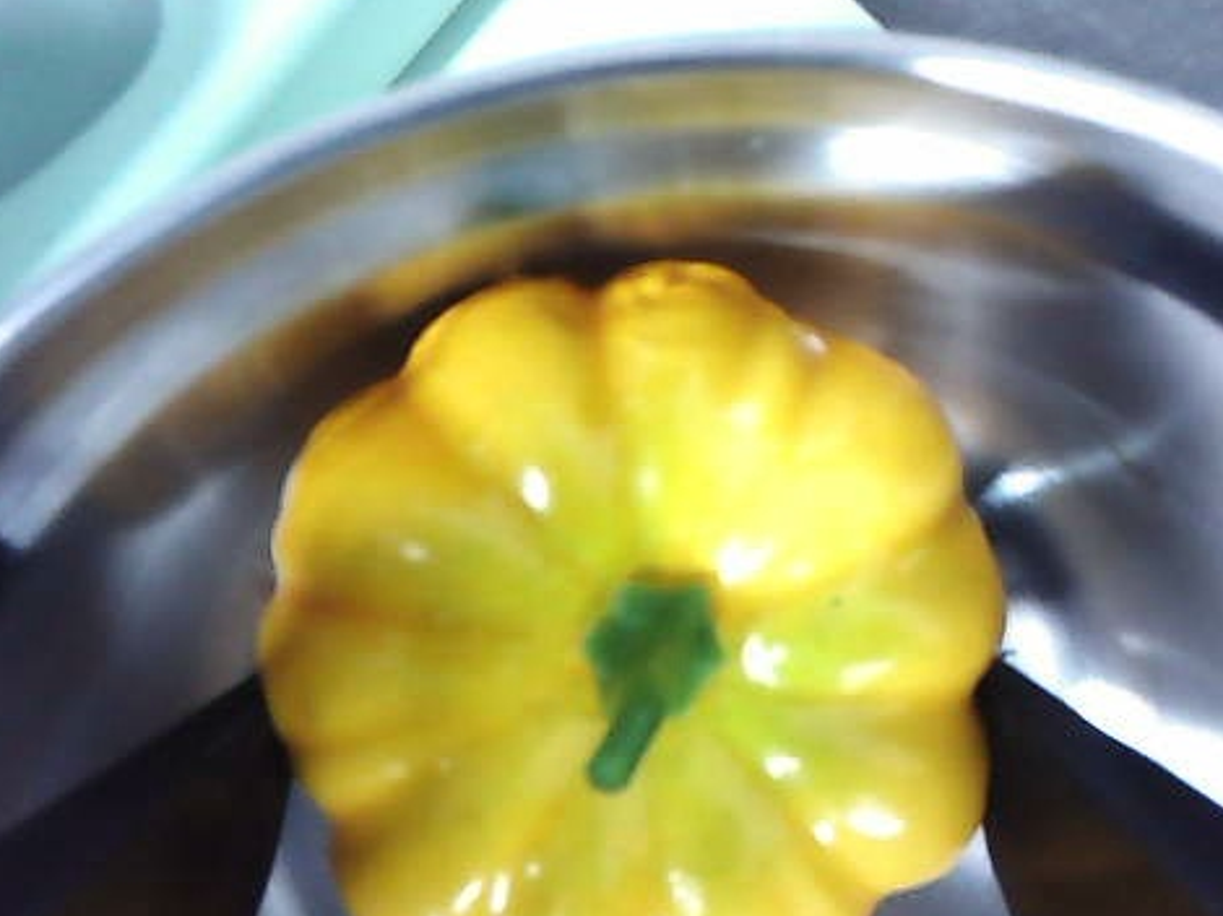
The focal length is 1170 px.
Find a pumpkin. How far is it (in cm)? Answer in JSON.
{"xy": [646, 644], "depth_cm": 9.6}
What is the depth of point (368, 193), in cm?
10.2
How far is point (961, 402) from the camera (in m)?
0.138
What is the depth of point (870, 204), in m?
0.111
